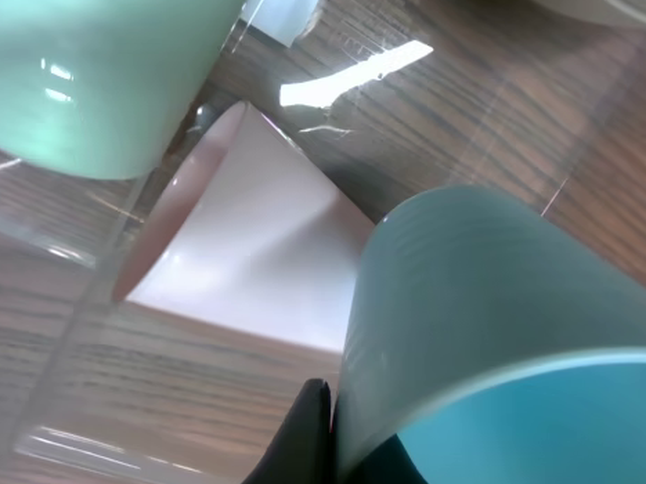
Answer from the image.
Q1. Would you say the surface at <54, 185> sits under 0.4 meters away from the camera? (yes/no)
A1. Yes.

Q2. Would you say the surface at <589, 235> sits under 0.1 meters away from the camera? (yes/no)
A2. No.

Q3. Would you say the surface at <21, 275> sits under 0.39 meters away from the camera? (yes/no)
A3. Yes.

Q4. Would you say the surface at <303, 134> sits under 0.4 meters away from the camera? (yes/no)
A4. Yes.

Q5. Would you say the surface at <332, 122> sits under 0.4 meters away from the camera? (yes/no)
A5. Yes.

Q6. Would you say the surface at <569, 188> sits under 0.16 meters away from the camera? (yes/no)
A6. No.

